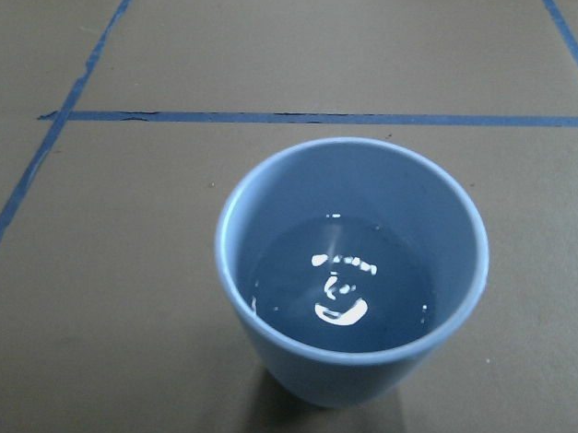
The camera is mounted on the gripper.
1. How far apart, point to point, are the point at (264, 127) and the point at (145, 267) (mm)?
Close to 131 millimetres.
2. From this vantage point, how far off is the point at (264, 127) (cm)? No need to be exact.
Close to 31 centimetres.
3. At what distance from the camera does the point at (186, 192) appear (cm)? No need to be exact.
It's about 28 centimetres away.
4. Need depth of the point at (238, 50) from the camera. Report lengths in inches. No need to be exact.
Roughly 14 inches from the viewpoint.
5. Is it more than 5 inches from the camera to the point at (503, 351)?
yes
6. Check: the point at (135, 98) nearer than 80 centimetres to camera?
yes
